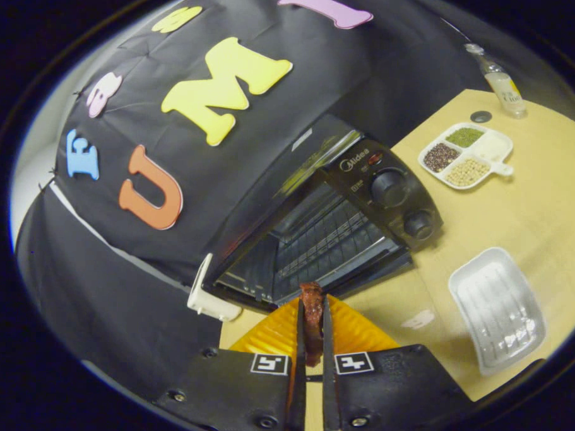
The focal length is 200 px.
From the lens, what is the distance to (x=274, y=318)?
10.9 centimetres

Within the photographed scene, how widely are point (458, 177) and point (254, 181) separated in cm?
52.5

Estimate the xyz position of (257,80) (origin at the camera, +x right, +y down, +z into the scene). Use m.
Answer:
(-0.103, -0.434, 0.444)

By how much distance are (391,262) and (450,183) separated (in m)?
0.176

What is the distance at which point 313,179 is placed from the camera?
0.179 meters

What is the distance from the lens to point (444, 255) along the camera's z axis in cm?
20.4

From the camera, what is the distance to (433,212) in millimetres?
188

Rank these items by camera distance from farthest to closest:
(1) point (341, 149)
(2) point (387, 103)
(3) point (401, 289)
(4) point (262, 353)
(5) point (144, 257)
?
(5) point (144, 257)
(2) point (387, 103)
(3) point (401, 289)
(1) point (341, 149)
(4) point (262, 353)

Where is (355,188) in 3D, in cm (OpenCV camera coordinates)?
(6.2, -2.9, 17.7)

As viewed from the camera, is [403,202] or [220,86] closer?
[403,202]

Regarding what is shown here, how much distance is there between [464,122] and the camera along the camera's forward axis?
267 mm

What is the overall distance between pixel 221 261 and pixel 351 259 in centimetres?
18.5

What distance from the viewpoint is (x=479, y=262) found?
133 mm

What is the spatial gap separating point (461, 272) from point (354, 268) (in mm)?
154

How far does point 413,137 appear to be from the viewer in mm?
411

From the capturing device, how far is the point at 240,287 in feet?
1.058

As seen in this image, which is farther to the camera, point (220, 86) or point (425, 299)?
point (220, 86)
